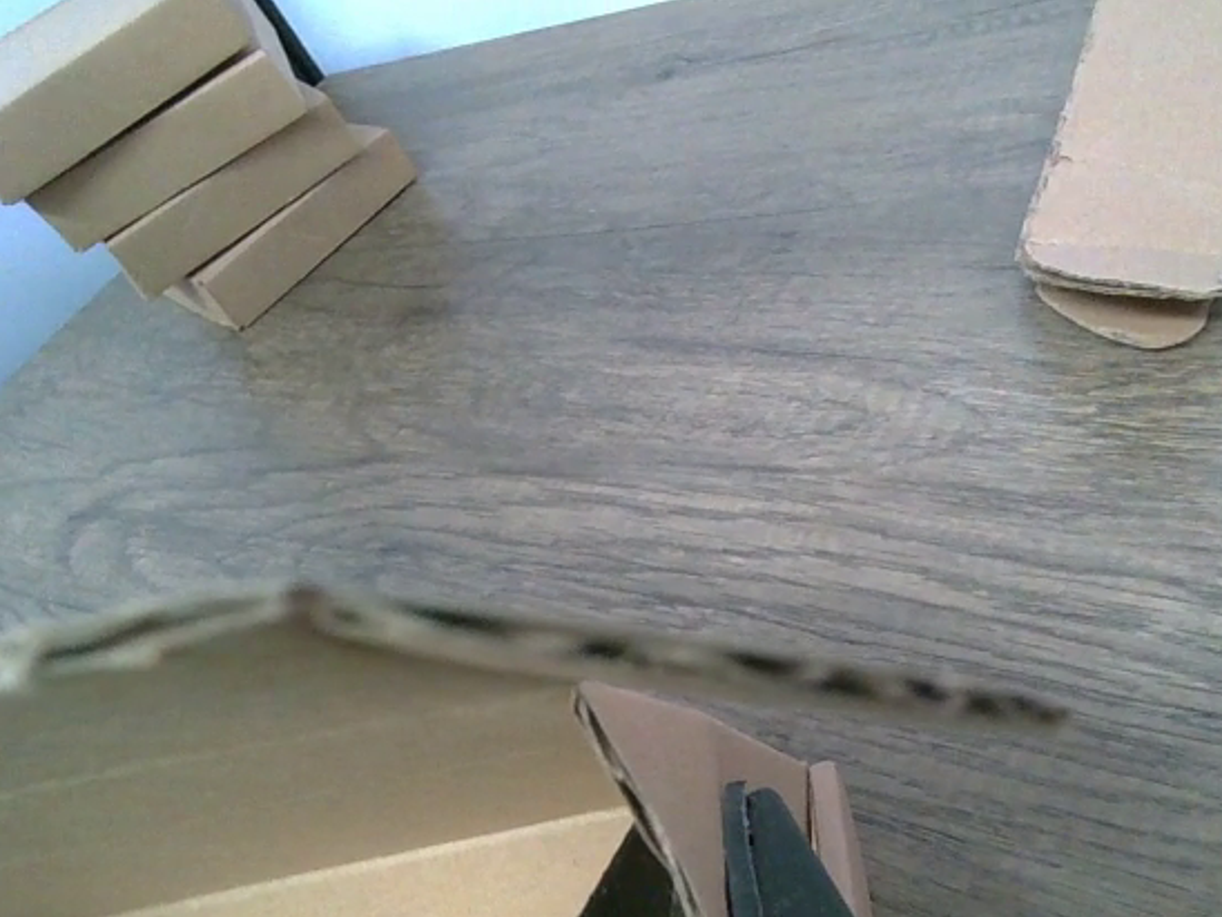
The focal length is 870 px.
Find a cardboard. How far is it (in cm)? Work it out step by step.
Position in the image: (183, 233)
Endpoints: (124, 272), (337, 113)
Span in pixels = sqrt((337 - 124)^2 + (272 - 113)^2) = 266 px
Real span: about 13.2 cm
Distance from the camera = focal length * real span / span in pixels = 870 * 13.2 / 266 = 43.2 cm
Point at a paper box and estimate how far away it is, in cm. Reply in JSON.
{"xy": [357, 913], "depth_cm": 18.4}
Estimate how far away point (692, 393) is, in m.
0.296
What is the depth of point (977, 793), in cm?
18.4
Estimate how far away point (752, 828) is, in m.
0.083
